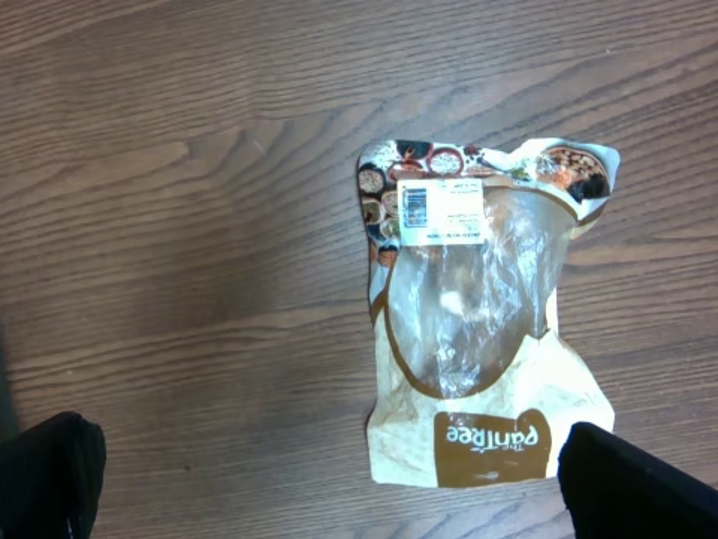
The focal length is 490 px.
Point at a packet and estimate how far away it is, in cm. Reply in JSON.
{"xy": [476, 211], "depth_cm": 27.8}
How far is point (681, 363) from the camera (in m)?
0.32
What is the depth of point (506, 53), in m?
0.31
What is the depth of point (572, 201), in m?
0.28
